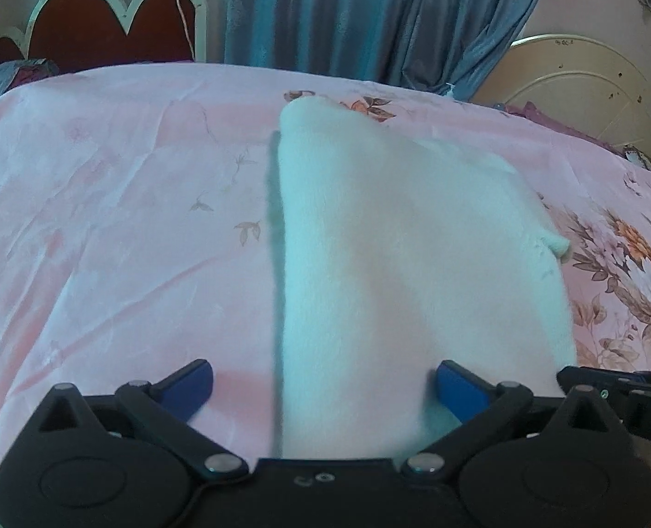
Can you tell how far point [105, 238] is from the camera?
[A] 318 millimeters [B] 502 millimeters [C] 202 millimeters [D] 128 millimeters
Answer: C
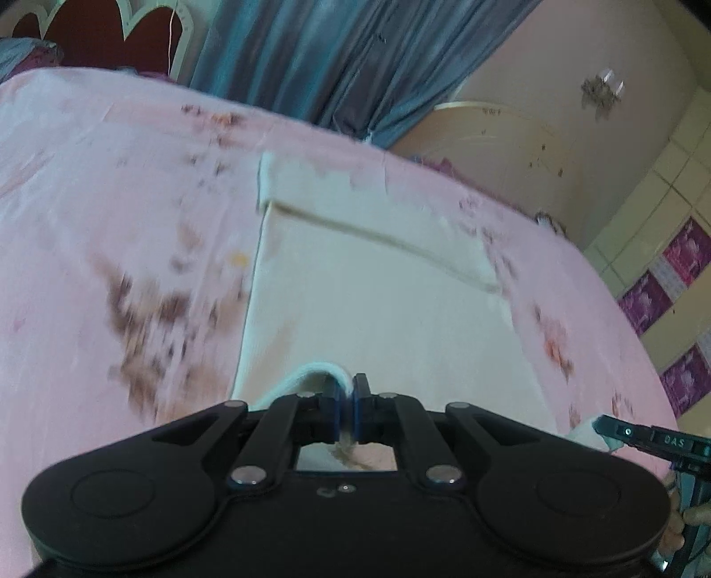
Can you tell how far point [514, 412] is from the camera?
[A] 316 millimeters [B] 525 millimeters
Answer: A
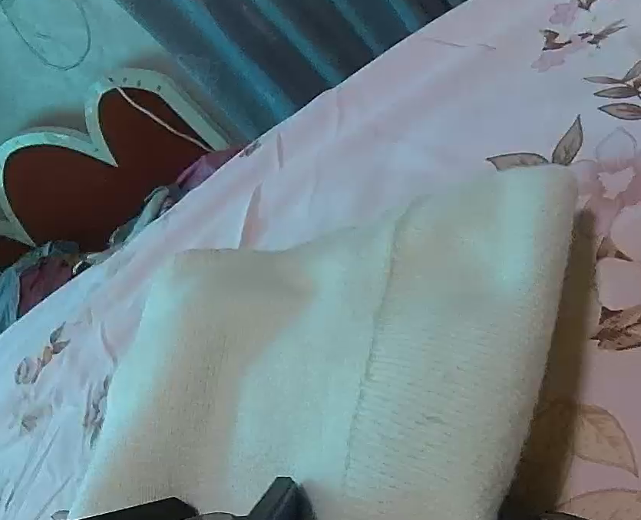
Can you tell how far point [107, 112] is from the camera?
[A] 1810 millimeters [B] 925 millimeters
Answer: A
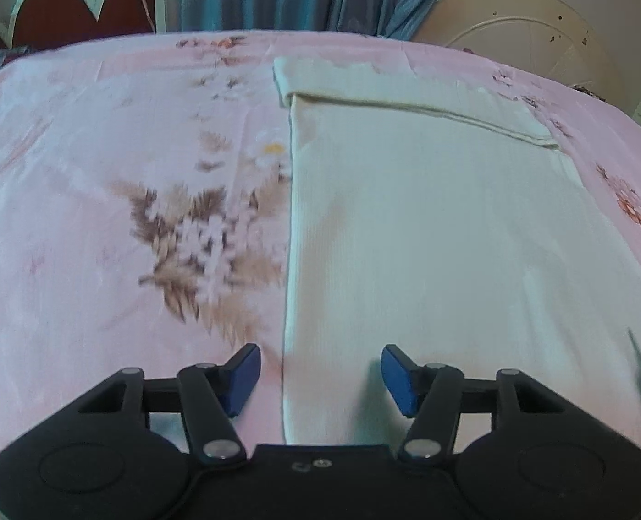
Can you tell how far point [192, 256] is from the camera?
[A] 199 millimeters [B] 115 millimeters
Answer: A
